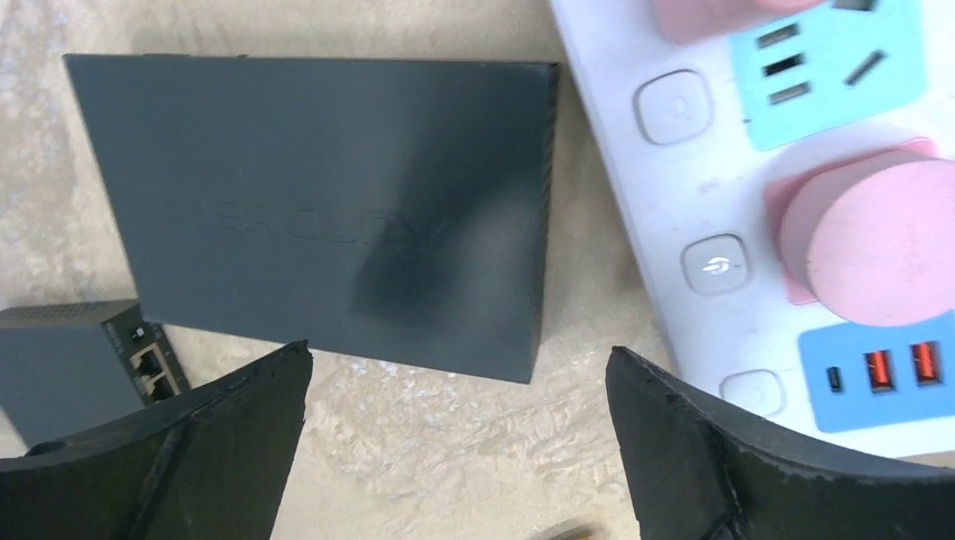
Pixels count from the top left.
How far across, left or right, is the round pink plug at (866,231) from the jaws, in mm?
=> 87 to the right
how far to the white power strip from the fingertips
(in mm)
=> 82
